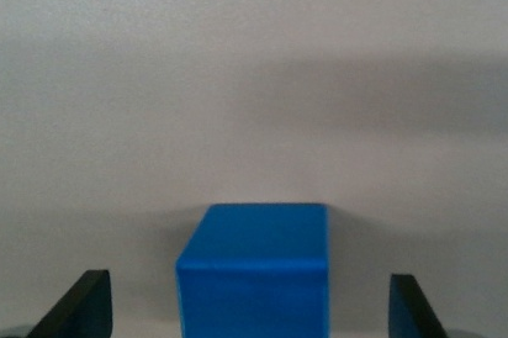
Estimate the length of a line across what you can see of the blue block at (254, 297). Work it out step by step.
Physical size ≈ 4.9 cm
Edges: (179, 297), (327, 297)
Apparent size = 327 − 179 = 148 px
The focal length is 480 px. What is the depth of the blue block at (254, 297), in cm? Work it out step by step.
Depth = focal length × physical size / apparent size = 480 × 4.9 / 148 = 15.9 cm
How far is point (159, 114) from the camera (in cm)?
19.4
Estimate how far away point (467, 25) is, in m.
0.18
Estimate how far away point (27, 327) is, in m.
0.22
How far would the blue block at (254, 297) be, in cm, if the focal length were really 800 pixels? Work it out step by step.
Depth = focal length × physical size / apparent size = 800 × 4.9 / 148 = 26.5 cm
